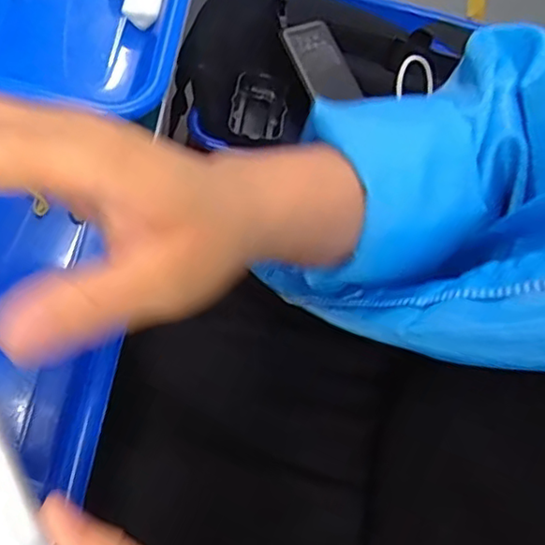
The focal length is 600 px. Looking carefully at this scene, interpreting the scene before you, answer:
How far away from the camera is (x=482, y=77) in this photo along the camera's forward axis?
0.31 meters

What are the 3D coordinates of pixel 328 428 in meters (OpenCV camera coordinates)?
(0.027, 0.087, 0.340)

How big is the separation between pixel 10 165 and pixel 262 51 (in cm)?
56.3

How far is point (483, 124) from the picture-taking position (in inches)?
11.91

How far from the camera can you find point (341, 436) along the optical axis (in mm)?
336

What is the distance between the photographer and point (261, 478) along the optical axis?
0.34m

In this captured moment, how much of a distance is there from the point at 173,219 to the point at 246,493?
0.685 feet

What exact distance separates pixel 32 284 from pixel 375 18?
0.64m

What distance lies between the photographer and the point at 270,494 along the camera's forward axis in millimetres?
337

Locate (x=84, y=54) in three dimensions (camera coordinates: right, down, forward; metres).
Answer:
(-0.110, -0.124, 0.340)

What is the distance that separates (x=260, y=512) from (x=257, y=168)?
19.7 cm

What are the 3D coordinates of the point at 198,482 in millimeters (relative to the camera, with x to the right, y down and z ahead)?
(-45, 126, 348)

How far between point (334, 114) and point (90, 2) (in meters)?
0.17

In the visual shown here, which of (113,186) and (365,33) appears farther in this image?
(365,33)

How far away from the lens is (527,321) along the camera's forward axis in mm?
235

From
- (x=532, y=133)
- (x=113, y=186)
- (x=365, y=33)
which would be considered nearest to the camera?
(x=113, y=186)

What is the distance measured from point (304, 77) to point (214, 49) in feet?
0.34

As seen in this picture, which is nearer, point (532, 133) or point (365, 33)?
point (532, 133)

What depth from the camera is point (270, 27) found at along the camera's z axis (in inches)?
26.97

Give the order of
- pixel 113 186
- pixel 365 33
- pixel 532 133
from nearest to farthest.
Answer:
1. pixel 113 186
2. pixel 532 133
3. pixel 365 33

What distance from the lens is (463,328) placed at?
25.4cm

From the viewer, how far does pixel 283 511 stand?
33.2cm
